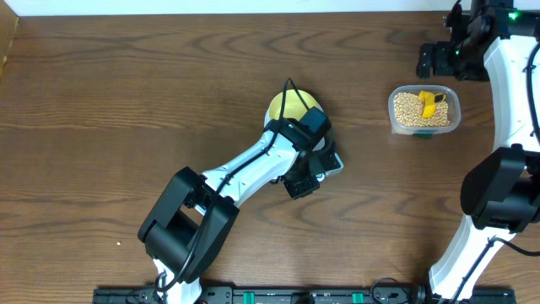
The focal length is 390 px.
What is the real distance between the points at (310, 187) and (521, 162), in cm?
38.7
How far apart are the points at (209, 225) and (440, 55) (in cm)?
55.5
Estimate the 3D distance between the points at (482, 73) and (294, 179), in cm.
41.0
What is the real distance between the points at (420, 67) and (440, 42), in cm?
5.7
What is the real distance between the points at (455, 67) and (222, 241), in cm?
53.9
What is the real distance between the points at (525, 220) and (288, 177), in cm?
38.9
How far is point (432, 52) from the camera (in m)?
0.76
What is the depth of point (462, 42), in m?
0.69
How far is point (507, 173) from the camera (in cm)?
47.1
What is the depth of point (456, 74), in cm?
73.4
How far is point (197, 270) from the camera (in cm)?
48.5
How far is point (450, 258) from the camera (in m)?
0.63
